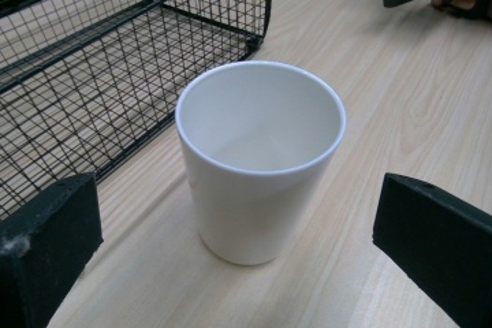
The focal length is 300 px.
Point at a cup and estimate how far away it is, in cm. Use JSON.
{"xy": [260, 114], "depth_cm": 17.1}
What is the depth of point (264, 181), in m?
0.109
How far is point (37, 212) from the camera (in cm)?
6.5
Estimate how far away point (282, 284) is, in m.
0.179
